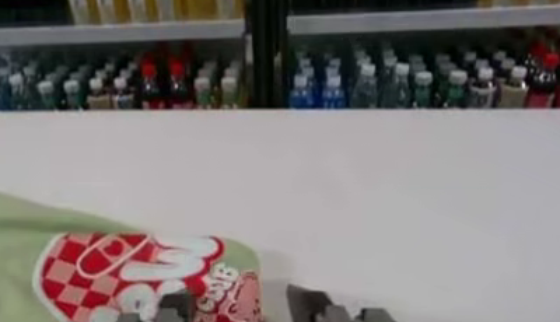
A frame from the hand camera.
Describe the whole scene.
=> A white surface fills most of the view, with a light green printed cloth at the lower left and dark gripper tips at the bottom edge. Behind the surface, shelves hold rows of bottles with white, red and blue colors among them.
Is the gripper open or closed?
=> The gripper is open.
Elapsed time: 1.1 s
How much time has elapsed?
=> The elapsed time is 1.1 s.
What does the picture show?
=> A light green cloth with a red and white printed design lies on a white surface, with shelves of bottled drinks behind it.
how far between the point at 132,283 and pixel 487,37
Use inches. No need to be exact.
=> 54 in
